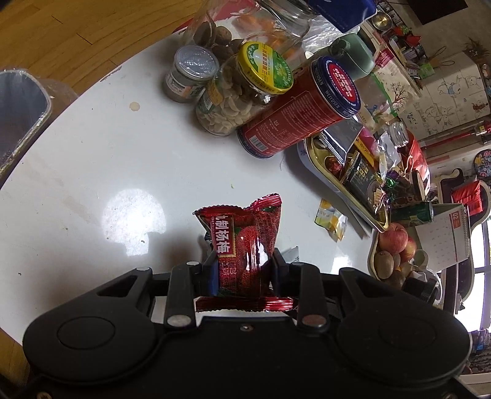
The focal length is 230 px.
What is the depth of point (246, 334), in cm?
5.6
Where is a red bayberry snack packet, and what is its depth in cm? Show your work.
Position in the image: (242, 233)
Endpoints: (237, 206), (240, 308)
Size in pixels = √((240 − 237)² + (308 − 206)²) = 102 px
Physical size ≈ 6.2 cm
Distance = focal length × physical size ÷ size in pixels = 230 × 6.2 ÷ 102 = 14.0 cm
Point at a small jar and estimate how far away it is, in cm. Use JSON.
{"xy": [195, 67], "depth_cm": 22.5}
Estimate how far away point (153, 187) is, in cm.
23.2
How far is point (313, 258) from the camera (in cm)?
35.0
